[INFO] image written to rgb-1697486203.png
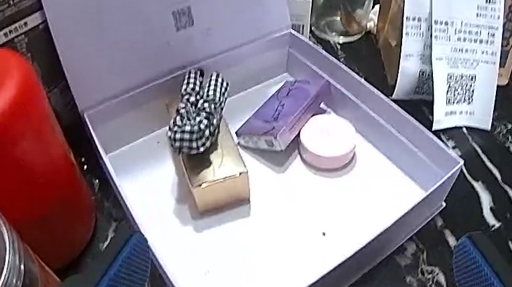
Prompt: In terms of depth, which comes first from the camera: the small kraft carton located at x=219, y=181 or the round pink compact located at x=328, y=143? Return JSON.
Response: {"estimate": "small kraft carton"}

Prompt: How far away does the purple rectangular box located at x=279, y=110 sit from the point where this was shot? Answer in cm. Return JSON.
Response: {"estimate_cm": 36.3}

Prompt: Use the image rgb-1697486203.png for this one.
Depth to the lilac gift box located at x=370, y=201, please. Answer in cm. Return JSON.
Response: {"estimate_cm": 33.1}

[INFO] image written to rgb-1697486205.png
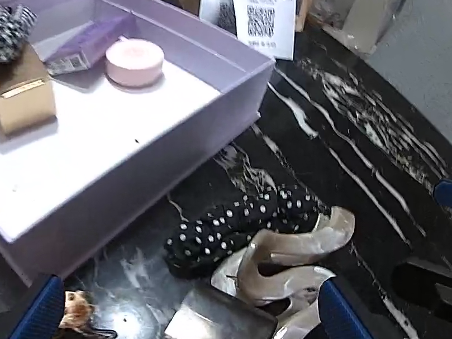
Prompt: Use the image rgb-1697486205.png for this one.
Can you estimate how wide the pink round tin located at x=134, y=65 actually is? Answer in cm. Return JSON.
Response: {"estimate_cm": 4.7}

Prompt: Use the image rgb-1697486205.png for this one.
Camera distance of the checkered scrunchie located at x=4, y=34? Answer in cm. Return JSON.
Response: {"estimate_cm": 19.5}

